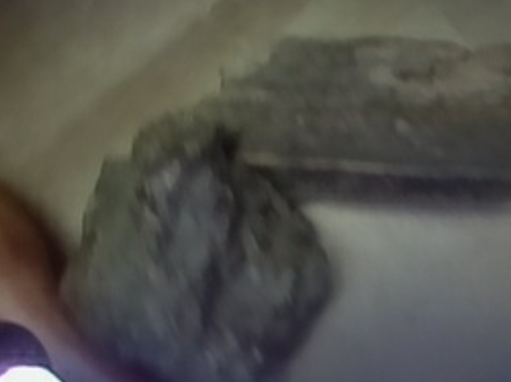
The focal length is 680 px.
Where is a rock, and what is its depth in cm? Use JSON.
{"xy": [197, 276], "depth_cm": 9.3}
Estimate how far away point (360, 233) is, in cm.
10.7
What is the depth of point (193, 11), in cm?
10.5
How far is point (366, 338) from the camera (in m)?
0.105
